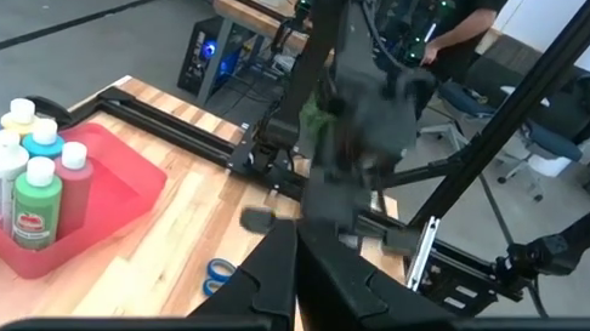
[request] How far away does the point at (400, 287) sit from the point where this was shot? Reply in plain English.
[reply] Its depth is about 6.9cm.
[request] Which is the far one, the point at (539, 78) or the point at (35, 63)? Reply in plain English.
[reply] The point at (35, 63).
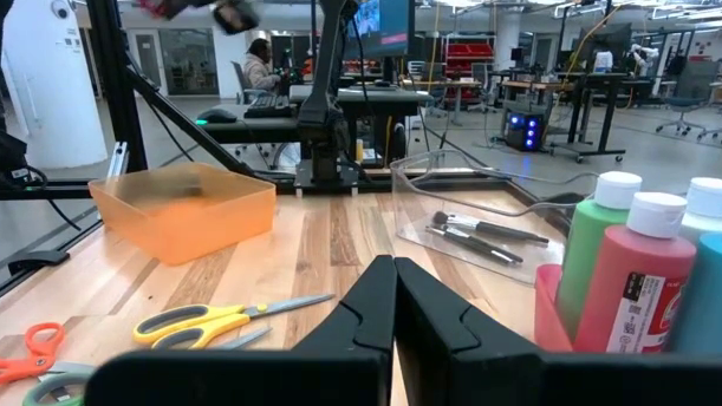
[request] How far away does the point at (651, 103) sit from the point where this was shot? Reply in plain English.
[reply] Its depth is about 476.0cm.
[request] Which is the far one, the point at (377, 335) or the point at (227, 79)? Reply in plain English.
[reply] The point at (227, 79).
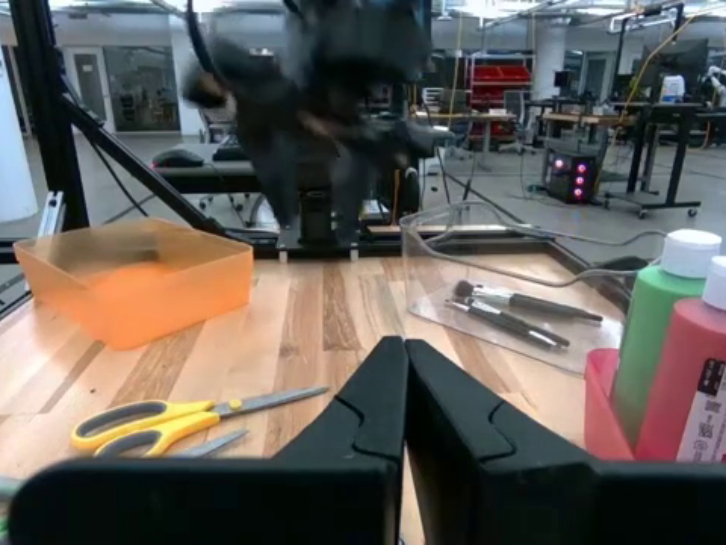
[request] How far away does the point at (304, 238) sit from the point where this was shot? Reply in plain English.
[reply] Its depth is about 75.9cm.
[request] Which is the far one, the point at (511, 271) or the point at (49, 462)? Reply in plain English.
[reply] The point at (511, 271).
